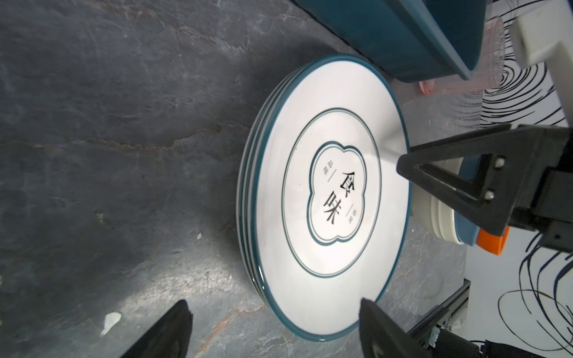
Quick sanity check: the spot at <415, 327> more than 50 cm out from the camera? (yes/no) No
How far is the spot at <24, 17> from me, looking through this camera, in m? About 0.082 m
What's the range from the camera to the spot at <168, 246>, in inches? About 4.7 in
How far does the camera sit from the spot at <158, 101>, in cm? About 11.4 cm
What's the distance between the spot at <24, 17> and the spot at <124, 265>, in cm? About 10.6 cm
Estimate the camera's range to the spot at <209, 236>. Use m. About 0.135 m
